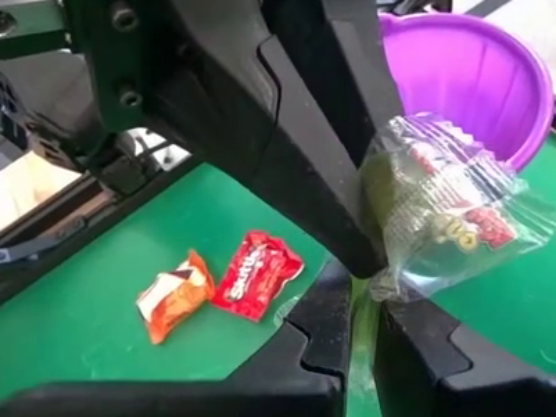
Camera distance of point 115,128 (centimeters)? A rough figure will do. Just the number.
12
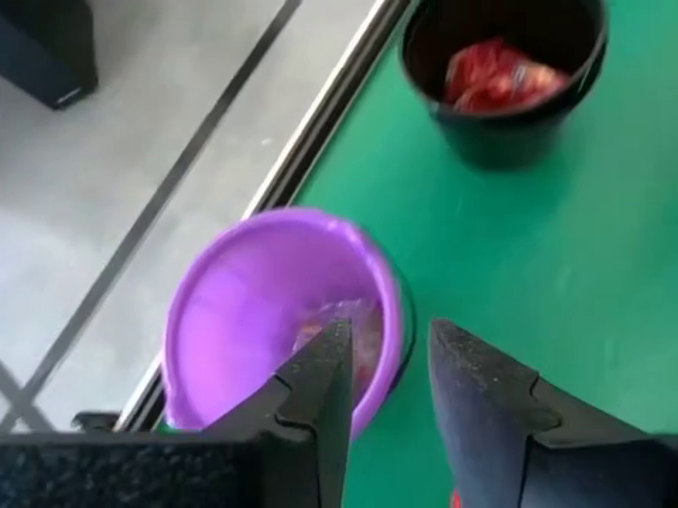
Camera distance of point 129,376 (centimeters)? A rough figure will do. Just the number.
152
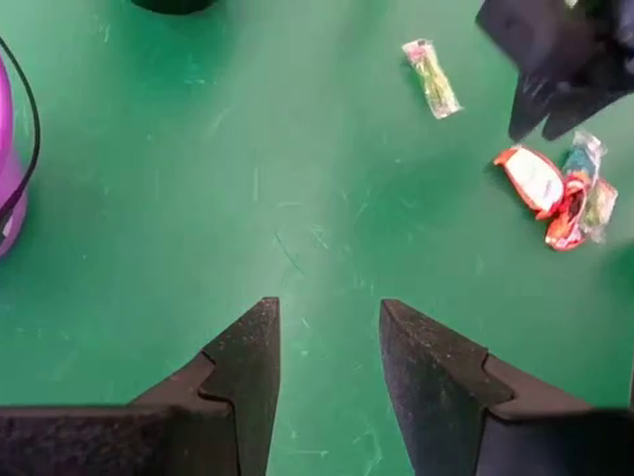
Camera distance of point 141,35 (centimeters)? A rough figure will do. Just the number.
34
